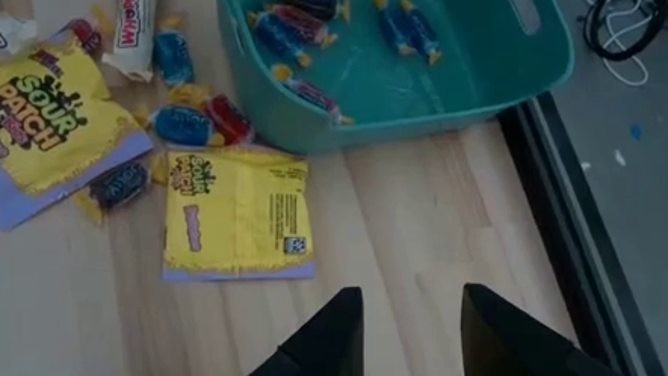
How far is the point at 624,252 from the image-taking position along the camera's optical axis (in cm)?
148.7

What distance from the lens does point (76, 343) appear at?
0.761 feet

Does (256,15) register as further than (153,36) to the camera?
Yes

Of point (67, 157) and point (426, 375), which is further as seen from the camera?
point (426, 375)

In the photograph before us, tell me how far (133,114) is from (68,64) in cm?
3.9

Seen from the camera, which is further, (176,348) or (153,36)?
(153,36)

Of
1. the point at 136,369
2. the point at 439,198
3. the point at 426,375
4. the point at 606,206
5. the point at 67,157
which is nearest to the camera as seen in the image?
the point at 136,369

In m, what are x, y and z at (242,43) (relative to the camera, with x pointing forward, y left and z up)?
(0.243, 0.044, 0.069)

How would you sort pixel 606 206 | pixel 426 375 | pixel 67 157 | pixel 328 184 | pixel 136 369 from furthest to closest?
pixel 606 206
pixel 328 184
pixel 426 375
pixel 67 157
pixel 136 369

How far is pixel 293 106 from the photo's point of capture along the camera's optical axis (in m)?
0.233

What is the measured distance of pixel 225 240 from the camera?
0.870ft

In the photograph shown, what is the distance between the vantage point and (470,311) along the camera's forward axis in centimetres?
9.0

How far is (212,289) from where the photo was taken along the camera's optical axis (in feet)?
0.856

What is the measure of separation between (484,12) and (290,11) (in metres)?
0.139

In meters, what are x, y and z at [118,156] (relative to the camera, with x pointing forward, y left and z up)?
(0.268, 0.114, 0.017)

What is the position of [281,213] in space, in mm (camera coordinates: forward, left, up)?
(276, 29, -15)

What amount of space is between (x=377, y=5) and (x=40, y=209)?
0.254 metres

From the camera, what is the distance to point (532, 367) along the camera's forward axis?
0.065 m

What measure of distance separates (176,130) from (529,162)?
0.781ft

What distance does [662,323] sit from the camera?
4.695 ft

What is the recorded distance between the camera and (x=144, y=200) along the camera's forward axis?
0.877ft

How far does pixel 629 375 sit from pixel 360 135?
0.774 ft

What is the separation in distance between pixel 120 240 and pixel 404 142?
18.7cm
